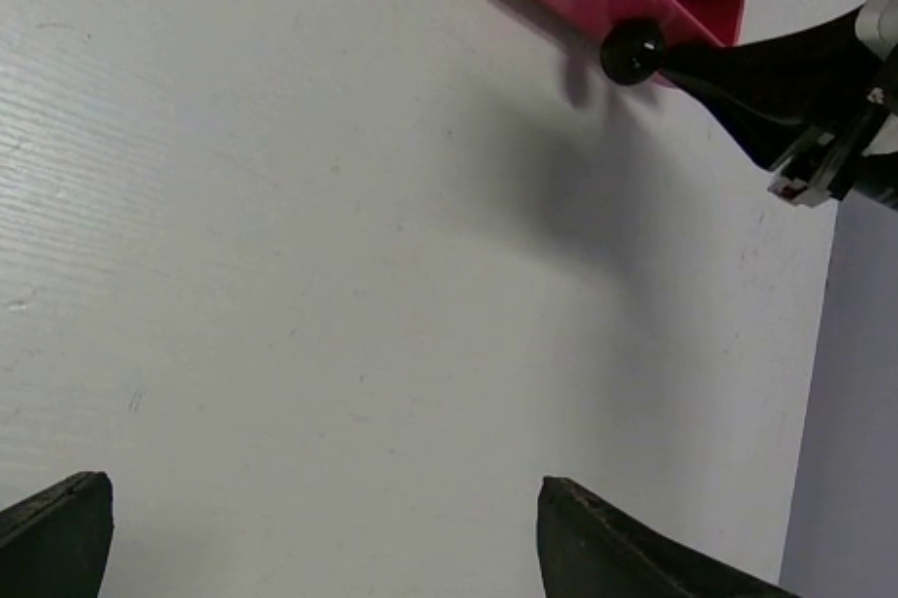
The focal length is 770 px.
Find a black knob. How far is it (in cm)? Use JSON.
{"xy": [632, 49], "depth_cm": 36.2}
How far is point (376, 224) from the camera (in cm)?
32.0
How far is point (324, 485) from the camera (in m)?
0.316
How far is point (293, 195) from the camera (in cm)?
29.0
